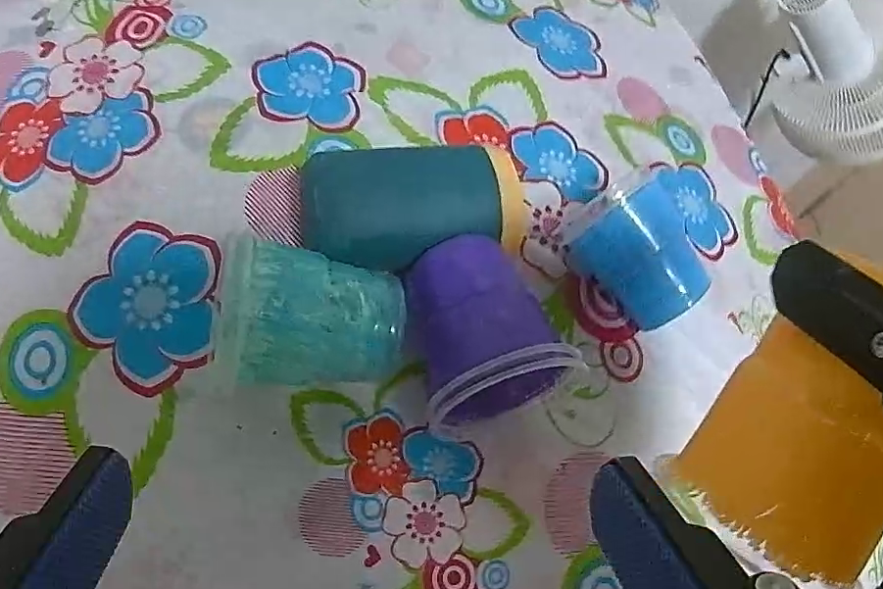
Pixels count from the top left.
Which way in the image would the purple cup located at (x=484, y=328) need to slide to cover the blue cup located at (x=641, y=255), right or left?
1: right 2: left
1
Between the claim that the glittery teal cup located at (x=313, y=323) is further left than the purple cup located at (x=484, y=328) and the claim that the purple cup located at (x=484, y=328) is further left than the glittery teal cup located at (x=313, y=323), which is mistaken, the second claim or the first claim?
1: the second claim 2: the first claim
1
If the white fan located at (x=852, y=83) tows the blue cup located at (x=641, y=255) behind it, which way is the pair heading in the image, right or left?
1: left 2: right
2
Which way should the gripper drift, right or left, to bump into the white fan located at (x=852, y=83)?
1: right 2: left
1
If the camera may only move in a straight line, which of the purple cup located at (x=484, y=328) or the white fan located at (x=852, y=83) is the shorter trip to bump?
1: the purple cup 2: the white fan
1
